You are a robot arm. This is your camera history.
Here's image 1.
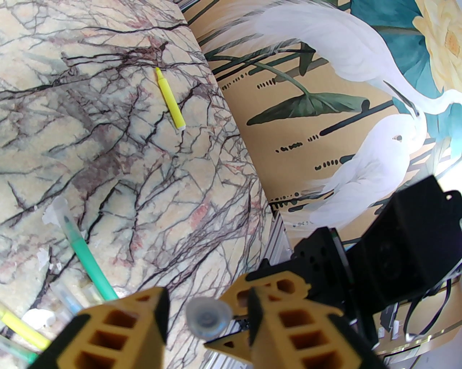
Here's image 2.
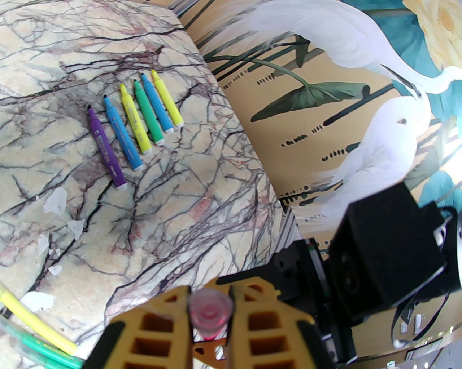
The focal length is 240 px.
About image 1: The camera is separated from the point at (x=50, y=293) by 6.6 in.
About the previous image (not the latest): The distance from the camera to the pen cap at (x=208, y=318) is 4.3 in.
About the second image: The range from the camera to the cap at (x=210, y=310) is 2.7 in.
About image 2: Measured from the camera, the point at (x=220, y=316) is 2.6 in away.
